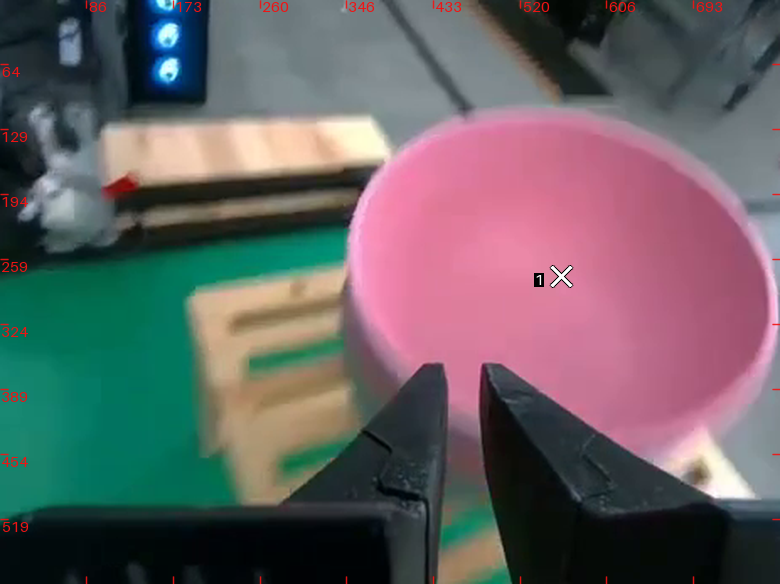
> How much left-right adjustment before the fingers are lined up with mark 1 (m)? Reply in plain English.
0.045 metres to the right to line up with mark 1.
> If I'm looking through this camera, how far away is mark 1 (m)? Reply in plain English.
I'd estimate 0.217 metres.
